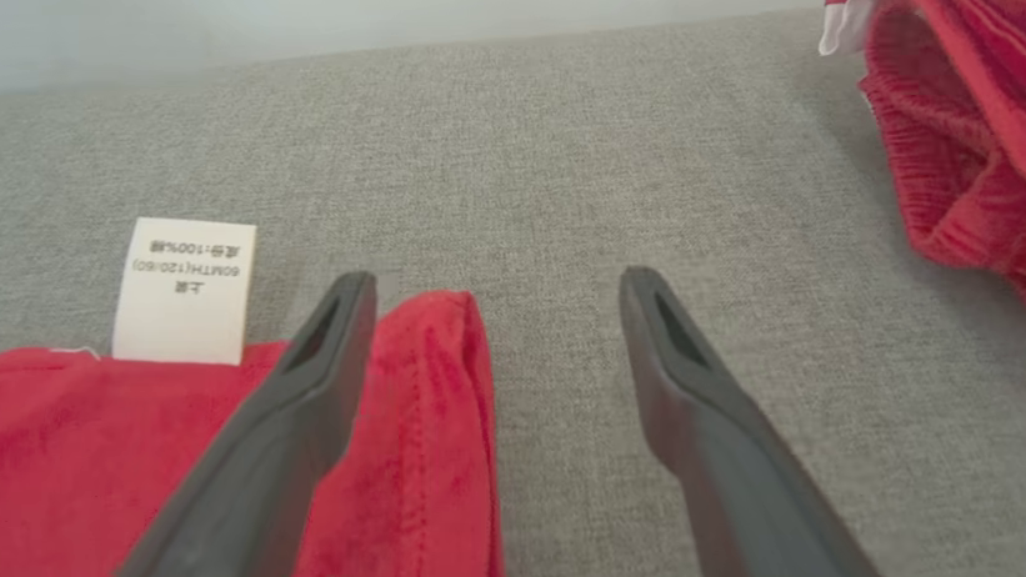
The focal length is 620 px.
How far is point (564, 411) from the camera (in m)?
0.14
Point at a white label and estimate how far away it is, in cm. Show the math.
Pixel: (188, 264)
Endpoints: (177, 362), (190, 221)
Apparent size = √((190 − 177)² + (362 − 221)²) = 142 px
True size ≈ 3.2 cm
Distance from the camera = focal length × true size ÷ apparent size = 620 × 3.2 ÷ 142 = 14.0 cm
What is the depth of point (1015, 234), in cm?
13.2
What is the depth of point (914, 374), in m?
0.14
